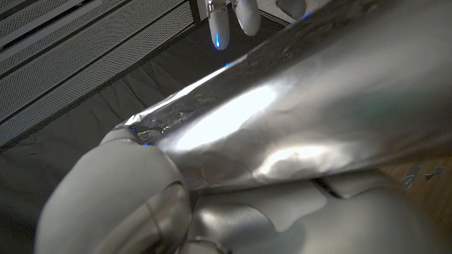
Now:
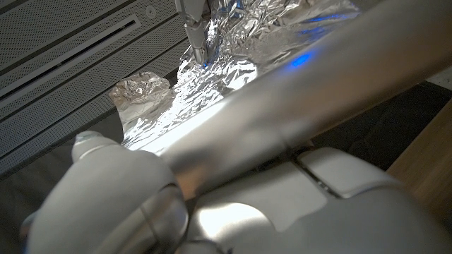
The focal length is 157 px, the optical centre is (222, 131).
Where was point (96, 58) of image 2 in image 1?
[51, 41]
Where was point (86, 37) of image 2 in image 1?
[35, 15]
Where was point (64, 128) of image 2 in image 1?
[19, 124]
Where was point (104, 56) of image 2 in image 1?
[61, 39]
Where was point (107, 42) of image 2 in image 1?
[64, 23]
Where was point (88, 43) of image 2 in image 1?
[39, 23]
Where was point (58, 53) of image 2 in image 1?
out of view
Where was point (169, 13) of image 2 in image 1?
out of view
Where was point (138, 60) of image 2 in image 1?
[104, 44]
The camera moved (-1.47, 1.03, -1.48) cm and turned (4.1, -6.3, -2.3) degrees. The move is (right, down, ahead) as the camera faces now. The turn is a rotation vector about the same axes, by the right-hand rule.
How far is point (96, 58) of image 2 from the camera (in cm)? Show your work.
In image 1: (51, 41)
Lens distortion: small, but non-square pixels can throw off triangulation
Depth ≈ 119.5 cm
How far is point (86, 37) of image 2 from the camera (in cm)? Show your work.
In image 1: (35, 15)
Lens distortion: small, but non-square pixels can throw off triangulation
Depth ≈ 109.2 cm
